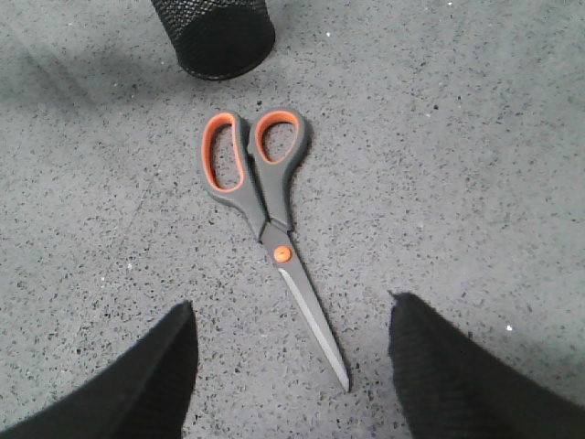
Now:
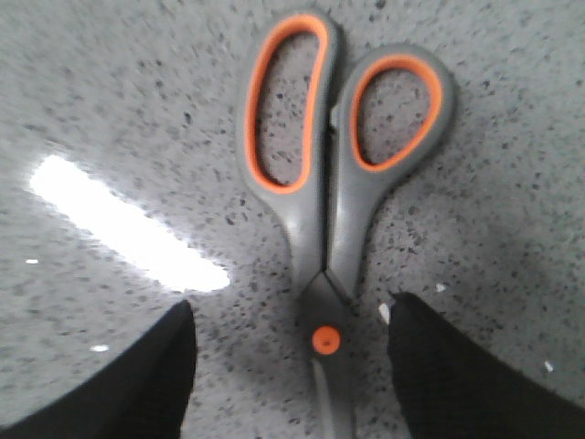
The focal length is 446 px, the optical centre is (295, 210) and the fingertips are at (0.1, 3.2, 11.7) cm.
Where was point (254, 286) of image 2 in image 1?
[235, 250]
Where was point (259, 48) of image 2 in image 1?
[203, 136]
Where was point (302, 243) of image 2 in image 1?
[251, 210]
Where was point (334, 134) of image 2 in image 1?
[253, 159]
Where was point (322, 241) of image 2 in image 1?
[263, 207]
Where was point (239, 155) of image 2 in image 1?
[206, 186]
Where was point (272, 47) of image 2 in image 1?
[210, 134]
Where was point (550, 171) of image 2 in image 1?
[373, 136]
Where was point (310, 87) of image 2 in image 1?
[233, 142]
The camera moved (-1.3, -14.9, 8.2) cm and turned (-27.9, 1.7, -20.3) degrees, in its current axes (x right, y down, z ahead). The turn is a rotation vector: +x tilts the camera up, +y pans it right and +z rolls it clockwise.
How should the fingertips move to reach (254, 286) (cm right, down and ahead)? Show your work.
In image 1: (235, 250)
Lens distortion: small
Without the rotation = (235, 250) rotated by (27.9, -1.7, 20.3) degrees = (245, -2)
Parallax in y = -2 − 286 = -288 px
Pixels from centre = -2 − 210 = -212 px
Depth = (focal length × move down − pixels from centre × move ahead) ÷ parallax = (446 × (-14.9) − (-212) × 8.2) ÷ (-288) = (-6645.4 − (-1738.4)) ÷ (-288) = -4907 ÷ (-288) = 17.0 cm
Right of the camera = (x − centre x) × depth ÷ focal length = (254 − 295) × 17.0 ÷ 446 = -1.6 cm
Down from the camera = (y − centre y) × depth ÷ focal length = (286 − 210) × 17.0 ÷ 446 = 2.9 cm
From the fingertips = (right, down, depth) − fingertips = (-1.6, 2.9, 17.0) − (0.1, 3.2, 11.7) = (-1.7, -0.3, 5.3) cm
Between the fingers? no
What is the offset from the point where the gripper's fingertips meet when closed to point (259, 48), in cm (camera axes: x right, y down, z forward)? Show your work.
In image 1: (203, 136)
Lens distortion: small
Without the rotation = (203, 136) rotated by (27.9, -1.7, 20.3) degrees = (249, -168)
Parallax in y = -168 − 48 = -216 px
Pixels from centre = -168 − 210 = -378 px
Depth = (focal length × move down − pixels from centre × move ahead) ÷ parallax = (446 × (-14.9) − (-378) × 8.2) ÷ (-216) = (-6645.4 − (-3099.6)) ÷ (-216) = -3545.8 ÷ (-216) = 16.4 cm
Right of the camera = (x − centre x) × depth ÷ focal length = (259 − 295) × 16.4 ÷ 446 = -1.3 cm
Down from the camera = (y − centre y) × depth ÷ focal length = (48 − 210) × 16.4 ÷ 446 = -6.0 cm
From the fingertips = (right, down, depth) − fingertips = (-1.3, -6.0, 16.4) − (0.1, 3.2, 11.7) = (-1.4, -9.2, 4.7) cm
Between the fingers? no
